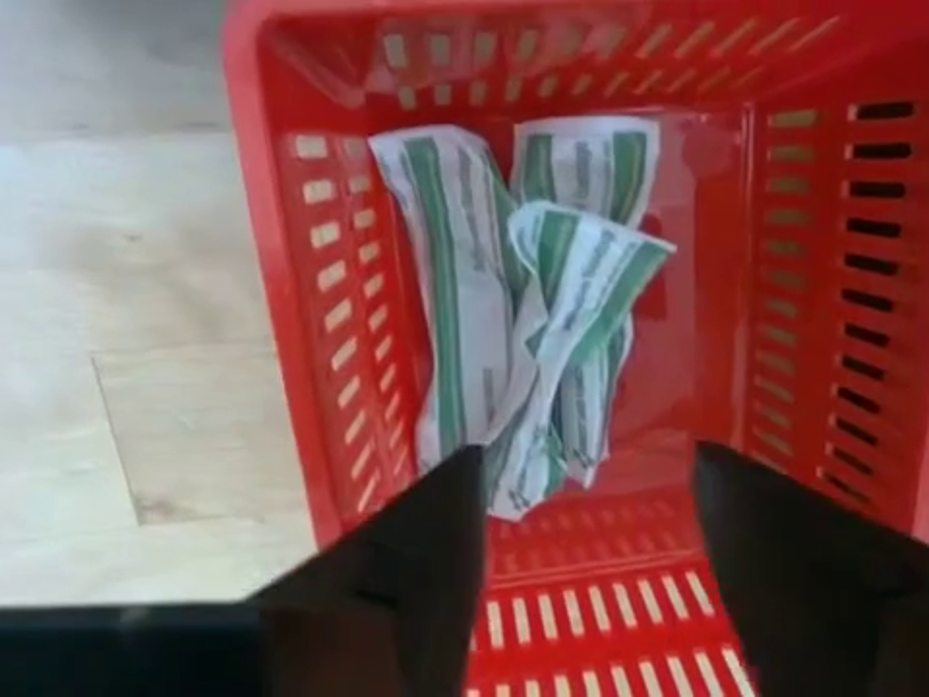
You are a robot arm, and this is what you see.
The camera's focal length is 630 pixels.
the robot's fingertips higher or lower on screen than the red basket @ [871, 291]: lower
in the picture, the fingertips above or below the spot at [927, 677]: above
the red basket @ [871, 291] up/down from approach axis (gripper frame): up 26 mm
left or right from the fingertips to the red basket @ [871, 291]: right
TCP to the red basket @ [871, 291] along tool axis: 21 mm
